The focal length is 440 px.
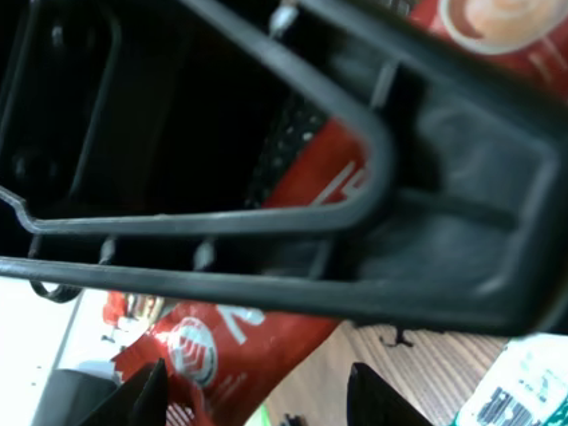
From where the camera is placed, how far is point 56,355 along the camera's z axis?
2507 millimetres

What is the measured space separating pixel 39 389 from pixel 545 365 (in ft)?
9.57

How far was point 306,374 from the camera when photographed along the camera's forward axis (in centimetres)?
54.6

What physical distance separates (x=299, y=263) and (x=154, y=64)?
0.166 feet

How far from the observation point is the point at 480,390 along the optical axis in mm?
314

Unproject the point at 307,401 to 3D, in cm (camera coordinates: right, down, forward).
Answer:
(2.8, 22.8, 52.3)

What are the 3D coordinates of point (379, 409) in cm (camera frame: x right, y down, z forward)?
(1.6, 3.2, 7.1)

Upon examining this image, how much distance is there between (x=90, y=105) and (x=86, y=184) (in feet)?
0.05

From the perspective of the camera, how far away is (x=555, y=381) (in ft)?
0.90

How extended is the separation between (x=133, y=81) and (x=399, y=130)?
0.05m

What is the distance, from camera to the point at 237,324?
0.09 meters

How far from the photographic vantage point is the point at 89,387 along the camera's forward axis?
249.9 centimetres

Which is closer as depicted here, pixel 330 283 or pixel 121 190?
pixel 330 283

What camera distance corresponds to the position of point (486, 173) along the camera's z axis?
0.04 meters

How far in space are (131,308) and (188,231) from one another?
2.35m

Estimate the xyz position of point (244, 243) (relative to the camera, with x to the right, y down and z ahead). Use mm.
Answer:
(-5, 4, 53)

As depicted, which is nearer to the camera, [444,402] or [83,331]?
[444,402]

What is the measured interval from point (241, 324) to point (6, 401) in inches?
120.29

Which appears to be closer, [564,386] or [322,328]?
[322,328]

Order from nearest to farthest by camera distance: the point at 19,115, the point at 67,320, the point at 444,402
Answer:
the point at 19,115 < the point at 444,402 < the point at 67,320

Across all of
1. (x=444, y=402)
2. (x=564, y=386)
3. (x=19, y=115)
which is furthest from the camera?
(x=444, y=402)

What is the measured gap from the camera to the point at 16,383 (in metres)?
2.45

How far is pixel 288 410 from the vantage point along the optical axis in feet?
1.81
